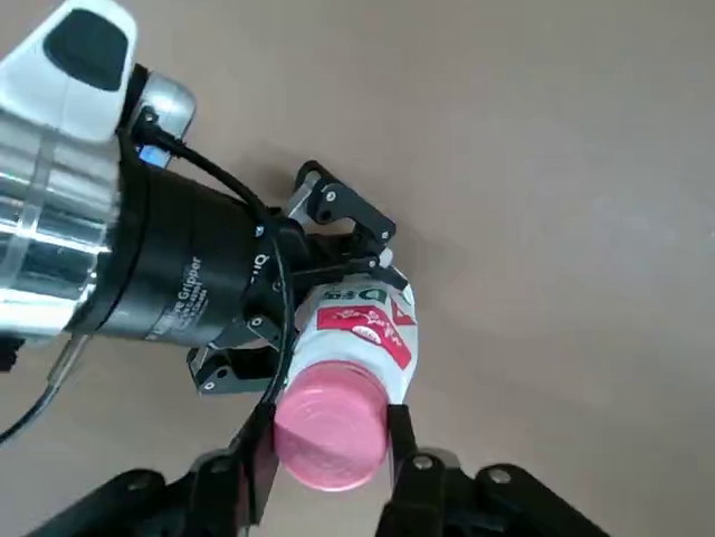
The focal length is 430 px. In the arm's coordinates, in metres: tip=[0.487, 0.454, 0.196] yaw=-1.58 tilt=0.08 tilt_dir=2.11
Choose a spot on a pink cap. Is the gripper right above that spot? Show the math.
Pink cap: at (329, 440)
Spot straight below the gripper: (335, 422)
Gap right in the picture ≈ 0.000 m
Gap up in the picture ≈ 0.003 m
Picture right, in the arm's axes = (cos(yaw), sin(yaw)) = (cos(-1.58), sin(-1.58)) = (-0.009, -1.000)
Picture up, in the arm's axes = (-sin(yaw), cos(yaw)) = (1.000, -0.009)
Move = gap right · picture right + gap up · picture up = 0.000 · (-0.009, -1.000) + 0.003 · (1.000, -0.009) = (0.003, 0.000) m
New position = tip + move = (0.487, 0.454) + (0.003, 0.000) = (0.490, 0.454) m
Length of the move = √(0.003² + 0.000²) = 0.003 m
Lined up (within 0.02 m)? 0.003 < 0.02, so yes
